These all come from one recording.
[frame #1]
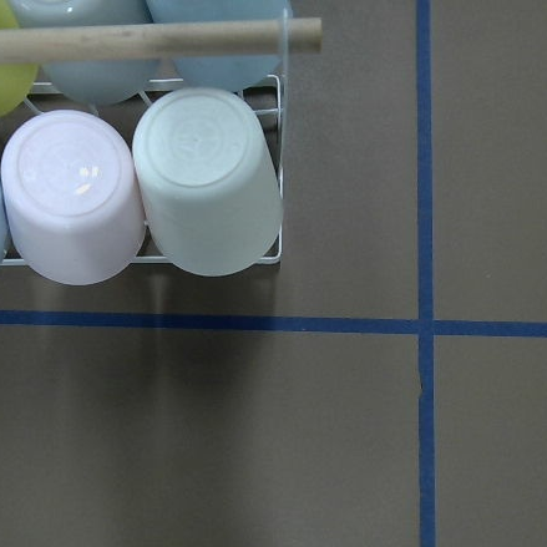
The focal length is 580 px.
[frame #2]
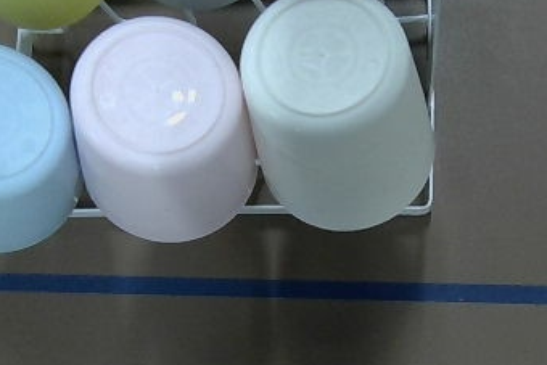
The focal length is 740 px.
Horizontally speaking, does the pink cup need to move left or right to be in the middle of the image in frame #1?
right
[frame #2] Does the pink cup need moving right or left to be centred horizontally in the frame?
right
